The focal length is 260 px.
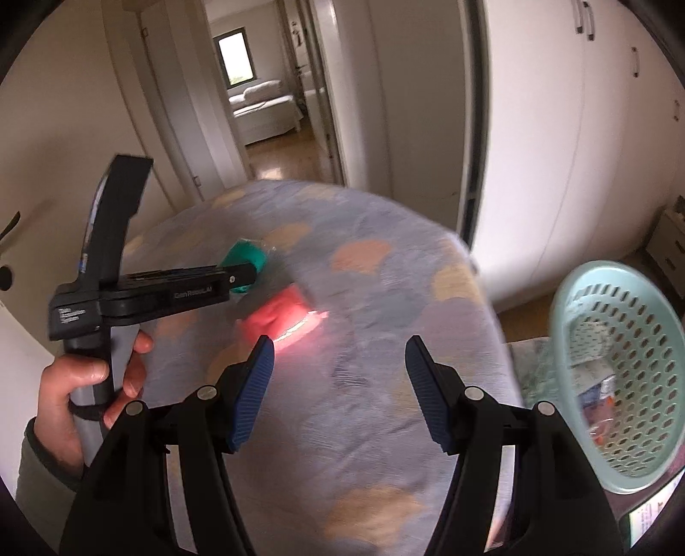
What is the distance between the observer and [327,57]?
0.673 metres

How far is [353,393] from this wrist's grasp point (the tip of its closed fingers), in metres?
0.051

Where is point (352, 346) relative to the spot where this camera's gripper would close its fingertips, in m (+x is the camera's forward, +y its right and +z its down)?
(0.055, 0.007, 0.012)

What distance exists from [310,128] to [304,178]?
171.4 cm

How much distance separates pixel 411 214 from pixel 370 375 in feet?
0.581

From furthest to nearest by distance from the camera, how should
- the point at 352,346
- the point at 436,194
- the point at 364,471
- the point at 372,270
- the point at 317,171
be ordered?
the point at 317,171, the point at 436,194, the point at 372,270, the point at 352,346, the point at 364,471

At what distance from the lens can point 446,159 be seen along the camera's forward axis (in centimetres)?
54.9

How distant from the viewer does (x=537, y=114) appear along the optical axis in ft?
1.149

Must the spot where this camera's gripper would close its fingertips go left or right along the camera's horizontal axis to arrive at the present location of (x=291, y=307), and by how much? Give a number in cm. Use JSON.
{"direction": "left", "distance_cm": 3.9}

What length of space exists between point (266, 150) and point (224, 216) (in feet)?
10.205

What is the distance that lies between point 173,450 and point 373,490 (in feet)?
0.494

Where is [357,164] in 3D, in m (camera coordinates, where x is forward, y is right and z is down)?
(1.007, 0.063, -0.461)

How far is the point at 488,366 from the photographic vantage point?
153 millimetres

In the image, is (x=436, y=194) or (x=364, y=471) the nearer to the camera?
(x=364, y=471)

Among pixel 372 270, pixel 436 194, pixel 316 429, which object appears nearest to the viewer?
pixel 316 429

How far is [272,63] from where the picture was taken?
344.4 centimetres

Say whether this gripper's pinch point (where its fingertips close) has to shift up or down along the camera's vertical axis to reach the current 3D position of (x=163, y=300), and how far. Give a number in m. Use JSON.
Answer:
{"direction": "up", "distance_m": 0.024}

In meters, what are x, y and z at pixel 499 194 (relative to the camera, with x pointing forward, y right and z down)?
(0.483, 0.347, -0.183)

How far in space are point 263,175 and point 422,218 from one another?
248.1cm

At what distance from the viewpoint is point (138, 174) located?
0.112 m

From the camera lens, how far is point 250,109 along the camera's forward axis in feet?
9.894

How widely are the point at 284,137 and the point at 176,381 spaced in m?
3.686

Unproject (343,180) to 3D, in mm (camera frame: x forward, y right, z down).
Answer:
(1068, 7, -414)

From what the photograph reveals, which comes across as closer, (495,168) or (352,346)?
(352,346)

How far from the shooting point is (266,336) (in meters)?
0.111

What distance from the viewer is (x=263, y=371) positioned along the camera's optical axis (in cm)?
10.1

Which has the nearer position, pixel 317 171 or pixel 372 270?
pixel 372 270
